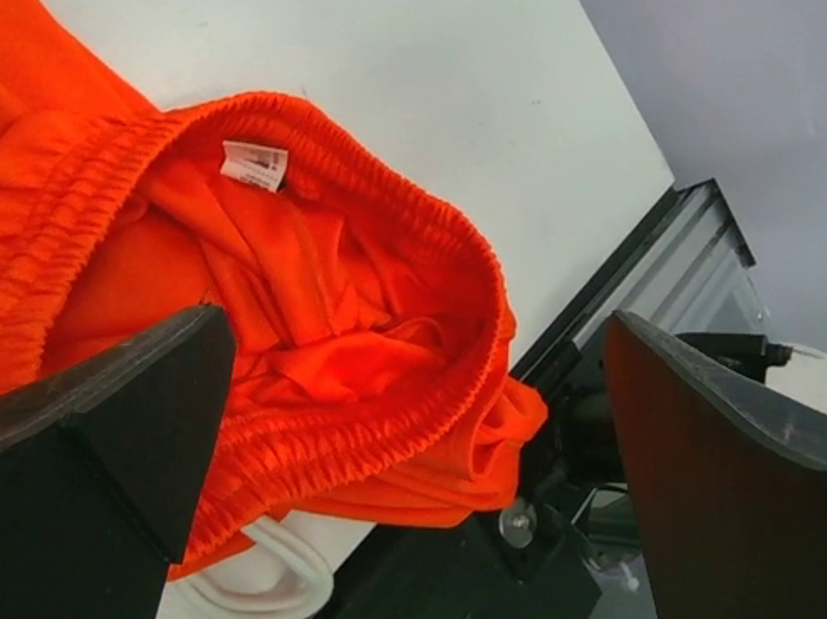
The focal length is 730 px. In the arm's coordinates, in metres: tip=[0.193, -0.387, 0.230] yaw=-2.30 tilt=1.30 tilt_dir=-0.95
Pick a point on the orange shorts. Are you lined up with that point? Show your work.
Orange shorts: at (304, 284)
Going straight down, the gripper lands at: (109, 408)
Offset right in the picture ~ 0.060 m
Offset up in the picture ~ 0.055 m
Picture right, in the arm's axes = (cos(yaw), sin(yaw)) = (cos(-2.30), sin(-2.30)) = (-0.666, -0.746)
Picture up, in the arm's axes = (-sin(yaw), cos(yaw)) = (0.746, -0.666)
Move = offset right * picture right + offset up * picture up = 0.060 * (-0.666, -0.746) + 0.055 * (0.746, -0.666) = (0.001, -0.081) m
Goal = tip + move = (0.193, -0.387) + (0.001, -0.081) = (0.194, -0.468) m
Length of the move = sqrt(0.001**2 + (-0.081)**2) = 0.081 m
Lined up (within 0.02 m)? 0.081 >= 0.02, so no
